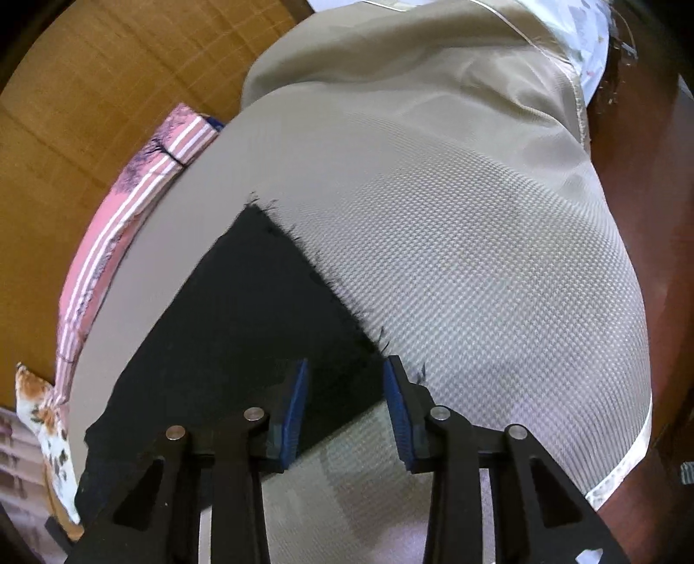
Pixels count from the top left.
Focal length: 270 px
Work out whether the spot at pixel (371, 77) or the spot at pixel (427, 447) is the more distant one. The spot at pixel (371, 77) is more distant.
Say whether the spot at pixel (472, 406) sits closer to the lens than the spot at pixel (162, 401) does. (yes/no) yes
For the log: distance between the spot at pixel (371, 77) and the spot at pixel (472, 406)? Around 488 mm.
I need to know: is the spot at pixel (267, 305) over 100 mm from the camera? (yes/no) yes
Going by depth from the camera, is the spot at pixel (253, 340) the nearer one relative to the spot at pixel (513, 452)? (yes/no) no
